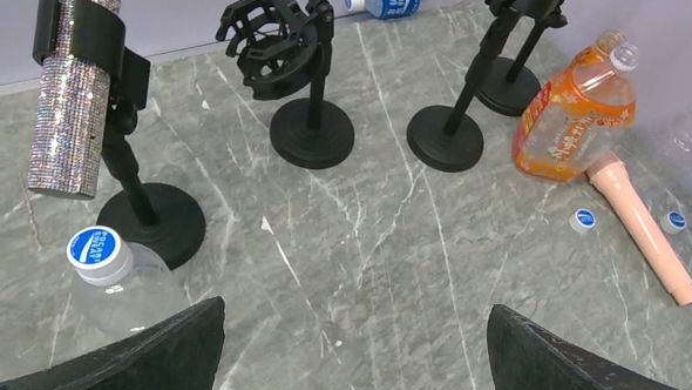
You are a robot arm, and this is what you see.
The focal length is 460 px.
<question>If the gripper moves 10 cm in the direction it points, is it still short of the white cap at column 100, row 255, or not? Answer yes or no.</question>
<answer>no</answer>
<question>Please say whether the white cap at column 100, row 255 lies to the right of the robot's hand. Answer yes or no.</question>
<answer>no</answer>
